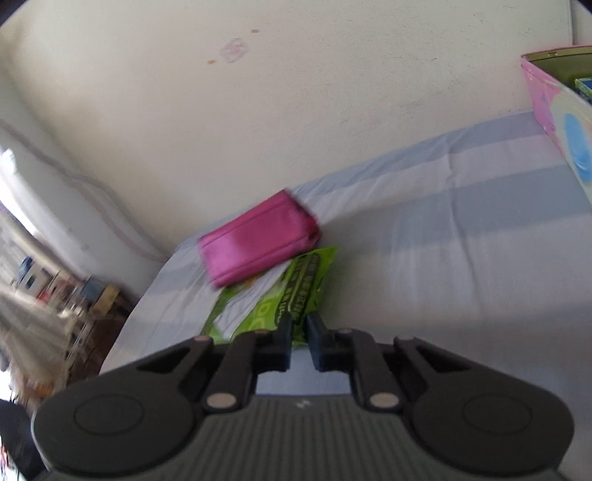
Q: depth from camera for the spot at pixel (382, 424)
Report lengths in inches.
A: Approximately 1.9 inches
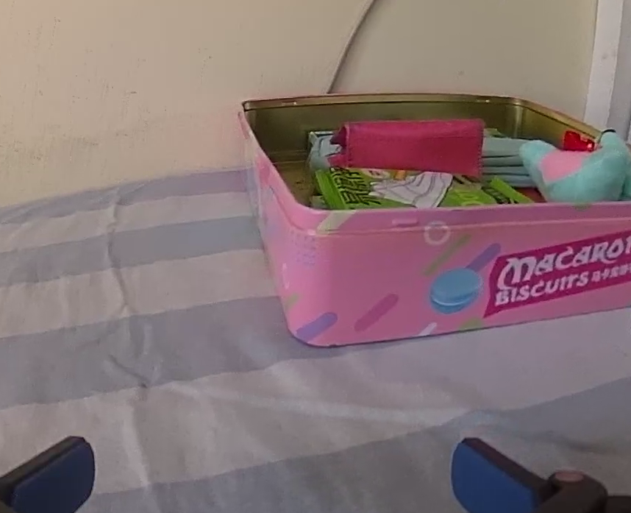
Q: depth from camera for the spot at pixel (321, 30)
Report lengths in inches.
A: Approximately 19.7 inches
